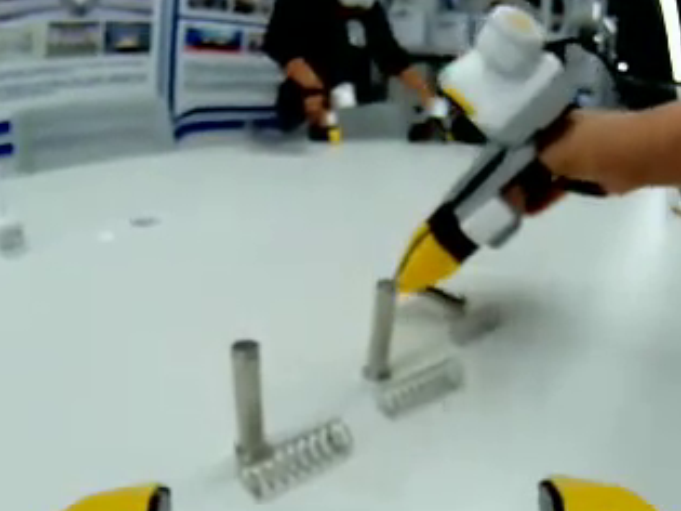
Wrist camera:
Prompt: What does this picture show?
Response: Two upright metal pins stand on a table with a coiled spring lying beside each, while someone's hand holds a gripper tool with a yellow tip near one of the pins.

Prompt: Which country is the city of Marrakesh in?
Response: Marrakesh is in Morocco.

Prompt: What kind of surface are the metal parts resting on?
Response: A smooth white tabletop

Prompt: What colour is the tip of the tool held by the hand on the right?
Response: Yellow

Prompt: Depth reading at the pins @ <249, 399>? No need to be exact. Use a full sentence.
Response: In this image, the depth of the pins @ <249, 399> is roughly 7 inches.

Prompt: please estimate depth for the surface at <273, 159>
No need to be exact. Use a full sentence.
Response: From the lens, the surface at <273, 159> is about 41 inches away.

